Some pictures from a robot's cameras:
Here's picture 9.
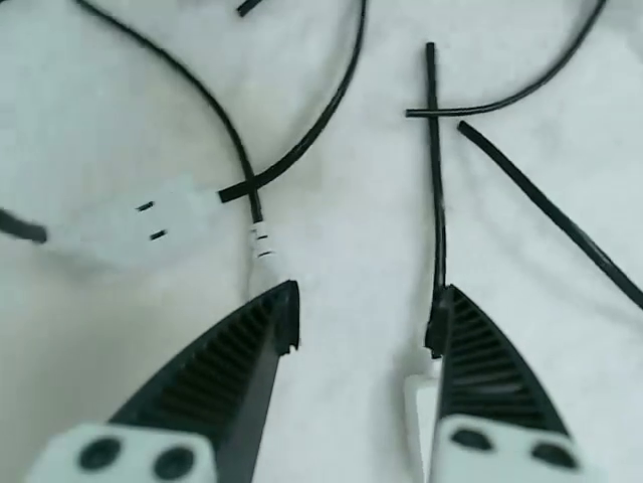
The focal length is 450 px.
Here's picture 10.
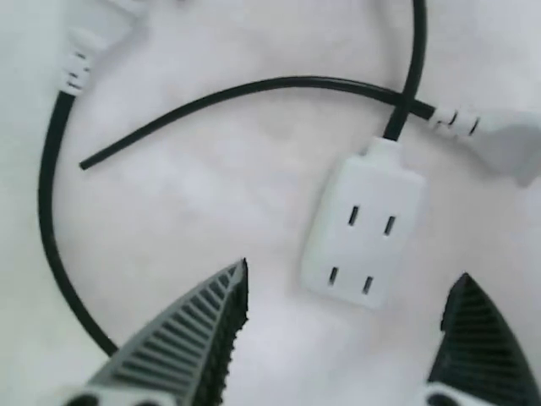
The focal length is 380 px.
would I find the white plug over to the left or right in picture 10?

Right

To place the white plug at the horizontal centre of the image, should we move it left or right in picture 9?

Right

